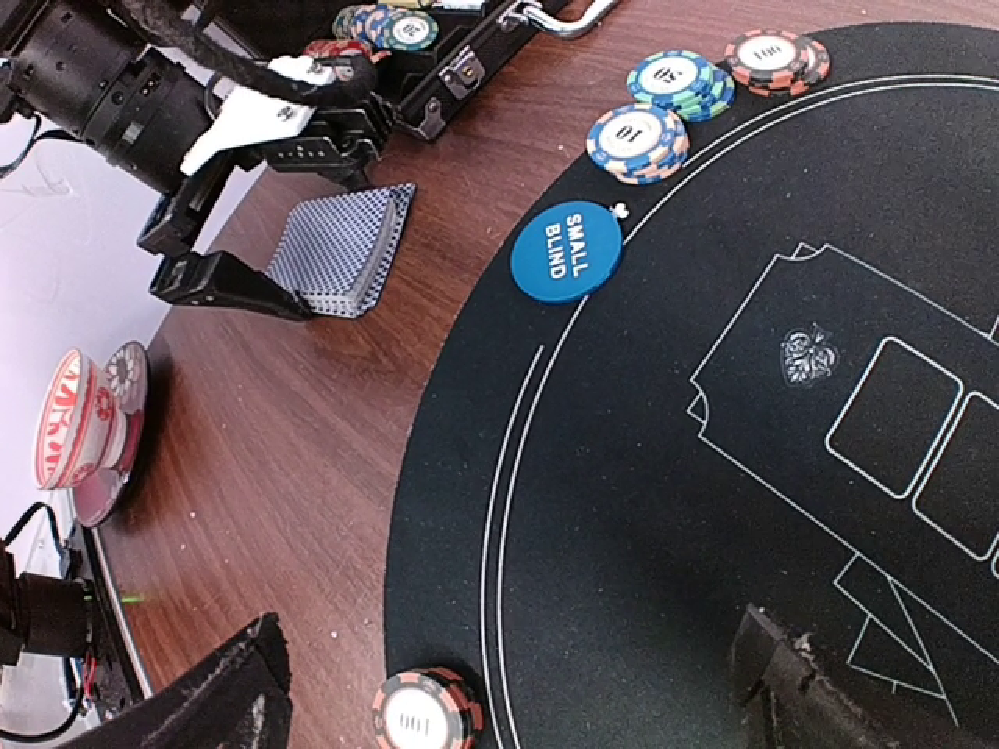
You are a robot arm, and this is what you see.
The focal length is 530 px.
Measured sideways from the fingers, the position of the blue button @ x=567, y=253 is 2.2 cm to the right.
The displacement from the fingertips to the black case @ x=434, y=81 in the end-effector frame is 4.4 cm to the left, 12.9 cm up and 25.1 cm forward.
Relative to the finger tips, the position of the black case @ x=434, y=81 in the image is higher.
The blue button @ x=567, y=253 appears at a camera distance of 21.2 cm.
